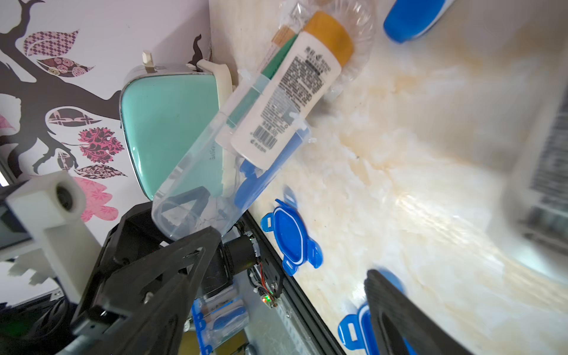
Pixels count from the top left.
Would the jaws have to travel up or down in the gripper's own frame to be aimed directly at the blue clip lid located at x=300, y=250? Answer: Down
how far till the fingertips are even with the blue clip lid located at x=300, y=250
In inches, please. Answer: Around 5.8 in
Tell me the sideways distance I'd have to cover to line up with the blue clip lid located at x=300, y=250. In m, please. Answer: 0.033 m right
